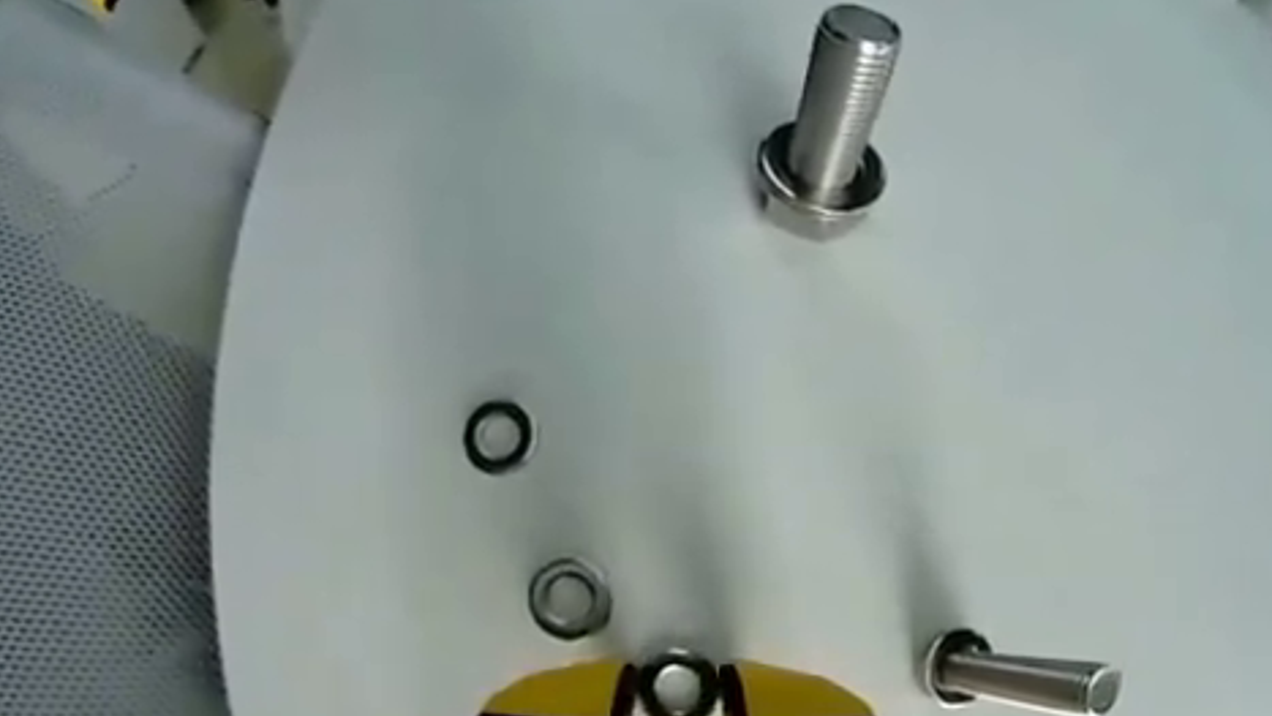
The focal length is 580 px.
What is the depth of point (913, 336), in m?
0.147
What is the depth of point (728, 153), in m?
0.170
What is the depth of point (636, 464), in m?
0.139
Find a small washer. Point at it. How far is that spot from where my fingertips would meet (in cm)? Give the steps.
Where the fingertips would meet: at (670, 679), depth ~ 12.5 cm
Small washer: at (502, 428), depth ~ 14.3 cm
Ahead = object depth - fingertip depth = 14.3 - 12.5 = 1.8 cm
Right of the fingertips ~ -4.2 cm
Down from the fingertips ~ -5.8 cm
Distance = sqrt(ahead**2 + right**2 + down**2) = sqrt(1.8**2 + (-4.2)**2 + (-5.8)**2) = 7.4 cm
